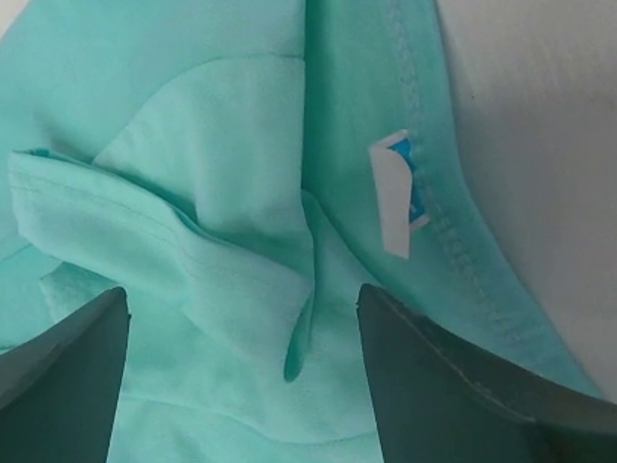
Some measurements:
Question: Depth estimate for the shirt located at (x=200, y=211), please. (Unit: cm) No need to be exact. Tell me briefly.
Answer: In this image, the depth of the shirt located at (x=200, y=211) is roughly 20 cm.

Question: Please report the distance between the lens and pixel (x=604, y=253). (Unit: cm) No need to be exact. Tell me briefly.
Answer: The distance from the camera to pixel (x=604, y=253) is 14 cm.

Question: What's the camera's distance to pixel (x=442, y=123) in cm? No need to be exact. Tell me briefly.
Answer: The z-distance from the camera to pixel (x=442, y=123) is 14 cm.

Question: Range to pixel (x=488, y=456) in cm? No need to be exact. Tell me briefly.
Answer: The estimated depth of pixel (x=488, y=456) from the camera is 8 cm.

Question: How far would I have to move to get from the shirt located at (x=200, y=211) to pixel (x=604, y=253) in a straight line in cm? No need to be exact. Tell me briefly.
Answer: Between the shirt located at (x=200, y=211) and pixel (x=604, y=253), the distance is 12 cm.

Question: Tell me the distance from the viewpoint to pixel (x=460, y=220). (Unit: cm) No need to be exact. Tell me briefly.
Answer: Pixel (x=460, y=220) lies at roughly 15 cm from the camera.

